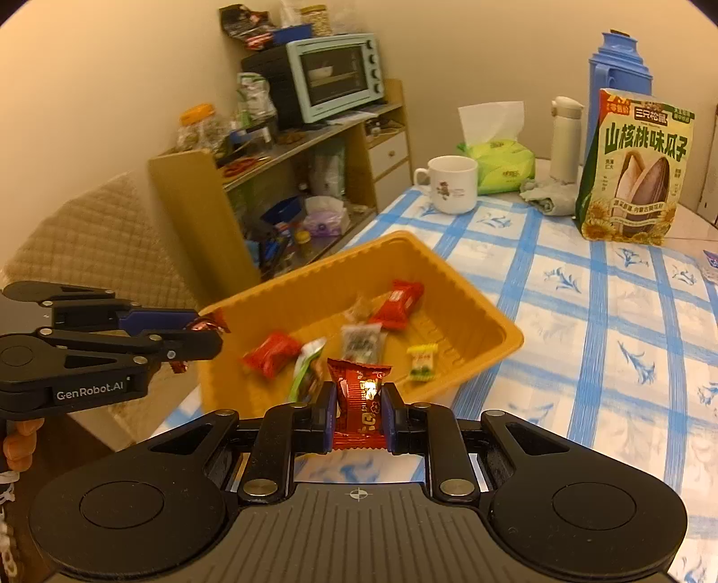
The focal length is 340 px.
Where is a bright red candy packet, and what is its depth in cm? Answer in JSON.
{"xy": [361, 404], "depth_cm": 12.9}
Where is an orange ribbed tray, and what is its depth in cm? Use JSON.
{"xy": [503, 323], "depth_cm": 27.2}
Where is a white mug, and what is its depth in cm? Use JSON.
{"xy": [451, 184], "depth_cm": 48.8}
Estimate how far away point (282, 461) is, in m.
0.07
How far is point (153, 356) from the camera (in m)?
0.14
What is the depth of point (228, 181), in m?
0.73
